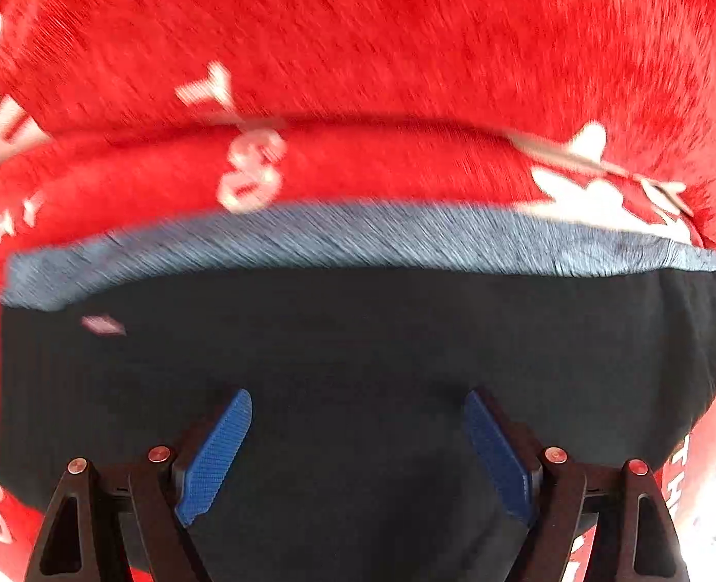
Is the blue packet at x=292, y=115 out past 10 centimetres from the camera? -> There isn't a blue packet in this view.
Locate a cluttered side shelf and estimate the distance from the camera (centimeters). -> I'd need a view that shows the cluttered side shelf, and this one doesn't.
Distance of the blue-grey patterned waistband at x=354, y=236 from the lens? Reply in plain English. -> 15.3 centimetres.
